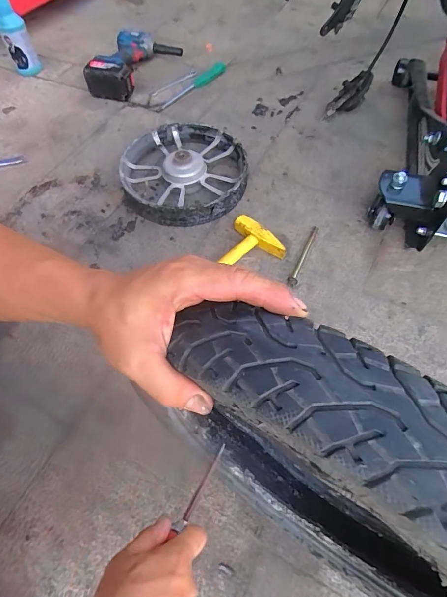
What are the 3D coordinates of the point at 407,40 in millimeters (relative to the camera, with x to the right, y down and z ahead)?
(501, -708, 963)

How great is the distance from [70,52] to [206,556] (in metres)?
1.27

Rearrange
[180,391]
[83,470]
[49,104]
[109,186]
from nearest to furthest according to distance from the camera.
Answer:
1. [180,391]
2. [83,470]
3. [109,186]
4. [49,104]

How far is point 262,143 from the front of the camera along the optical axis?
0.82 meters

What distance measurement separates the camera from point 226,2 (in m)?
1.10

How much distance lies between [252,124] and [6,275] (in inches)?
29.76

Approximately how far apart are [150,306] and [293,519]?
33.0 cm

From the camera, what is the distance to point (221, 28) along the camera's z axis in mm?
1091

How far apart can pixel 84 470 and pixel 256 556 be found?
24.4cm

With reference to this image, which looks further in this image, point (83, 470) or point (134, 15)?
point (134, 15)

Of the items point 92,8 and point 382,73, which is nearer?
point 382,73

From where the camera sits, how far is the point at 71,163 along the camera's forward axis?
787mm

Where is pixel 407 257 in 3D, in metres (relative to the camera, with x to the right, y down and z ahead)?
(0.323, -0.074, 0.642)

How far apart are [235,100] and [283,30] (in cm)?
39.7

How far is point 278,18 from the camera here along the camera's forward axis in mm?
1087

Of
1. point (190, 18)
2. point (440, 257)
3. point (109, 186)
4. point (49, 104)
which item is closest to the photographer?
point (440, 257)

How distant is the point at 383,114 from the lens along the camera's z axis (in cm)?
84.4

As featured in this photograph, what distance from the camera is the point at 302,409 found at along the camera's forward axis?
16.8cm

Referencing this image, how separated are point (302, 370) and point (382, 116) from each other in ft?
2.89

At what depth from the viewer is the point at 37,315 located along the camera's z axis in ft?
0.86

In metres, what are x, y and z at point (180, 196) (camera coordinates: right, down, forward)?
(-0.091, -0.214, 0.733)

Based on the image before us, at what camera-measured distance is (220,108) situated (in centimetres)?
87.6

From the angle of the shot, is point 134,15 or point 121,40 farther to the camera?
point 134,15
